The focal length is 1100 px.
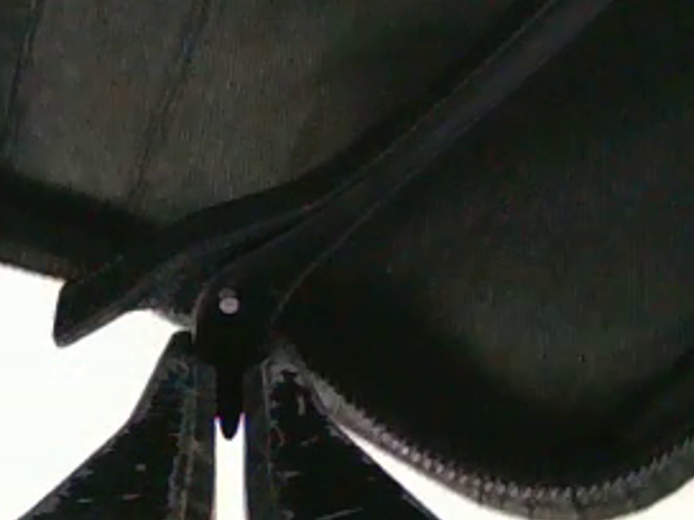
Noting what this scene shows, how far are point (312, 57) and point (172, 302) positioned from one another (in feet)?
0.124

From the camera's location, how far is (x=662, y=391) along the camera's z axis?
0.147m

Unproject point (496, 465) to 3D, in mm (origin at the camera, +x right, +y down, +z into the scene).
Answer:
(20, 28, 154)

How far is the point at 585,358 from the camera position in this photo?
148mm

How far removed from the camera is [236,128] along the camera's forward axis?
151mm

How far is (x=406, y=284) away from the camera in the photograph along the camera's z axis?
0.148 meters

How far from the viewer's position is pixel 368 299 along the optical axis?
0.490 feet

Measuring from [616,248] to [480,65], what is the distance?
0.094 ft

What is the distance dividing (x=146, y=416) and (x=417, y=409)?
0.056m

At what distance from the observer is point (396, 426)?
0.504ft

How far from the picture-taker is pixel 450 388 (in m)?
0.153

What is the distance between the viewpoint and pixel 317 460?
0.096 m

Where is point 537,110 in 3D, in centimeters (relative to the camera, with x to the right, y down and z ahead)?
(2.3, -1.8, 13.6)

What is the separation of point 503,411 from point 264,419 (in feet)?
0.181

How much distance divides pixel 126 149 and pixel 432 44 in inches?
1.85

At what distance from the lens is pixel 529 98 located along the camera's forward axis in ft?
0.444

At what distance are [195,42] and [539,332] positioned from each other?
6.0 centimetres

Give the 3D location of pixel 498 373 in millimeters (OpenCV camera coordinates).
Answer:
(20, 15, 151)
